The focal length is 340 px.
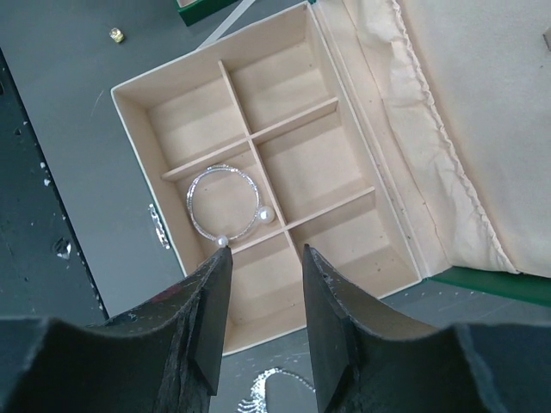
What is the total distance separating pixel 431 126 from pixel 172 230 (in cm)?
19.7

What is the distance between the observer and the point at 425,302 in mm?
305

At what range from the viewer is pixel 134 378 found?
50 millimetres

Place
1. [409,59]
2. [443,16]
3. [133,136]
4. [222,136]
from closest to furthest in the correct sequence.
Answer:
1. [443,16]
2. [409,59]
3. [133,136]
4. [222,136]

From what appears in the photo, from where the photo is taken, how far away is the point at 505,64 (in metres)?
0.152

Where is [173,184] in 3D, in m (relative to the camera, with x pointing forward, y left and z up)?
(0.306, 0.093, 0.023)

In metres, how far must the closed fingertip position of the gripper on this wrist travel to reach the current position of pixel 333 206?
0.136

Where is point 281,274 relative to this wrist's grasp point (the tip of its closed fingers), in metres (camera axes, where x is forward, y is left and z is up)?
(0.160, -0.010, -0.040)

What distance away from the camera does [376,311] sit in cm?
8.1

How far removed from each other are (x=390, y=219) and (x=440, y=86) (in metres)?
0.107

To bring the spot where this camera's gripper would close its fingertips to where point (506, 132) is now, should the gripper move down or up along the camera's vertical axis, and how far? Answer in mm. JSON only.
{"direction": "up", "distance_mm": 58}

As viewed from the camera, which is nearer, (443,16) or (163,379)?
(163,379)

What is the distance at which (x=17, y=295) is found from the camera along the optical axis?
0.330 metres

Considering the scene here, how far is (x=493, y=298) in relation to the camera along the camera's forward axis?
0.301m

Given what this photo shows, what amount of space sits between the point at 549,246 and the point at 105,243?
13.36 inches

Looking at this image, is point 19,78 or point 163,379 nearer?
point 163,379

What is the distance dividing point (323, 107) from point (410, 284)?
153 millimetres

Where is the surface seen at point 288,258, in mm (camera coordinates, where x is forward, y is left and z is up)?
(308, -12, -45)

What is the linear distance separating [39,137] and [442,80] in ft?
1.158

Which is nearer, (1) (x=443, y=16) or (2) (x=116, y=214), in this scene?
(1) (x=443, y=16)

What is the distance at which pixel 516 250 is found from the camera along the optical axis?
0.184 metres

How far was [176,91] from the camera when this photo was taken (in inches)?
11.87

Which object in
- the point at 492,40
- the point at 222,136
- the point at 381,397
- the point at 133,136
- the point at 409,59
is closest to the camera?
the point at 381,397

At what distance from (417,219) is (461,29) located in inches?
4.98

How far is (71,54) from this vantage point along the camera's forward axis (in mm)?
321

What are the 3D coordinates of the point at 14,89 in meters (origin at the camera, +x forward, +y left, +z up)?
(0.326, 0.255, 0.118)

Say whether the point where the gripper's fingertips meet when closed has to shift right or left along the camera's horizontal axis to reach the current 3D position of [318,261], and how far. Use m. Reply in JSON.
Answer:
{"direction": "right", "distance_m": 0.019}
